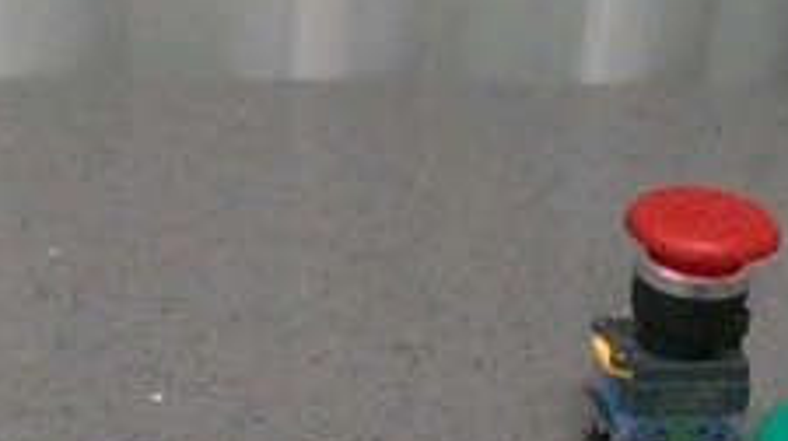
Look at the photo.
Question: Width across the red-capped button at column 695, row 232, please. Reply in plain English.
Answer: The width across the red-capped button at column 695, row 232 works out to 37 mm.

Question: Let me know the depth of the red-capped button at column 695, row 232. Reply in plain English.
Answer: The red-capped button at column 695, row 232 is at a depth of 344 mm.

